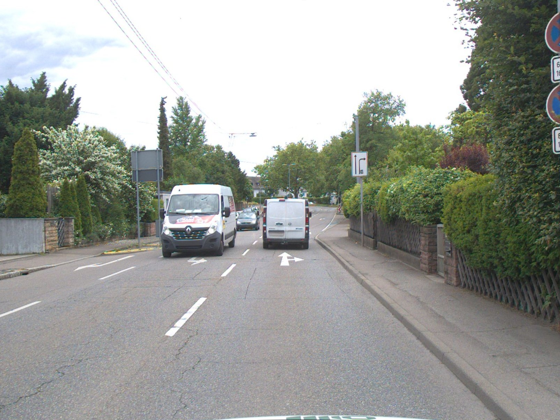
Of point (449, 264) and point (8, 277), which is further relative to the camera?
point (8, 277)

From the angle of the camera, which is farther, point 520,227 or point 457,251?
point 457,251

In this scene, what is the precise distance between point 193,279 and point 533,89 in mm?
8181

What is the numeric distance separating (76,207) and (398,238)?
1511 centimetres

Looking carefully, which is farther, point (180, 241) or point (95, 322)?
point (180, 241)

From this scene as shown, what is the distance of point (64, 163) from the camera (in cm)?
2781

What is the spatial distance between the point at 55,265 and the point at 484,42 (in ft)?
48.4

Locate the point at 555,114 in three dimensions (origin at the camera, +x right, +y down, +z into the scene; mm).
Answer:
(2782, -915, 5590)

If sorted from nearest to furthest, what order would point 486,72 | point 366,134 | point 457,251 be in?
point 486,72 → point 457,251 → point 366,134

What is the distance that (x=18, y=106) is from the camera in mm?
33087

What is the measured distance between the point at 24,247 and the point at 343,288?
1495 centimetres

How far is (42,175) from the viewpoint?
27093 mm

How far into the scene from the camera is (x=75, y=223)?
24.4 meters

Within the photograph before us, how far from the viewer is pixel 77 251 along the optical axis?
72.8ft

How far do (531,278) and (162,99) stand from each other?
52.6 meters

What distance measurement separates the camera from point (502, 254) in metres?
7.57

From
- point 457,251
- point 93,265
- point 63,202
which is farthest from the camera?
point 63,202

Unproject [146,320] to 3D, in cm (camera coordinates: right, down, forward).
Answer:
(-180, 142, 770)

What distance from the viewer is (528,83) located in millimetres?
5856

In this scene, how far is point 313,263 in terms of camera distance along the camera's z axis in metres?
16.3

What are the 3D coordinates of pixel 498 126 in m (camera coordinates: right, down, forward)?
(2.79, -1.01, 7.11)

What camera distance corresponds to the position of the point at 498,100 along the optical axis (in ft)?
23.4

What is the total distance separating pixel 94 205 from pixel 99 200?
5.11ft
